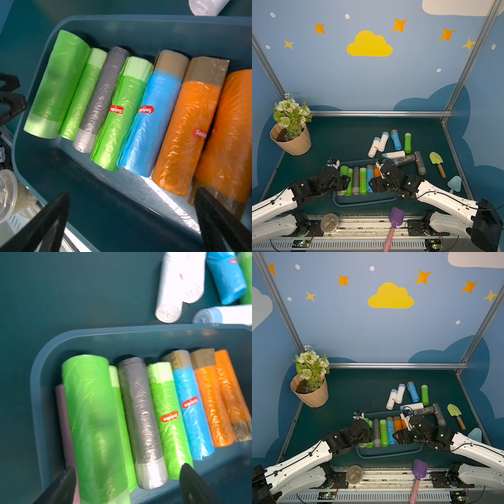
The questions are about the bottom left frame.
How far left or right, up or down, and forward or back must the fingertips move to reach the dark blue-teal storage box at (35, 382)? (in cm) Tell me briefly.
About 8.0 centimeters left, 3.5 centimeters up and 5.2 centimeters forward.
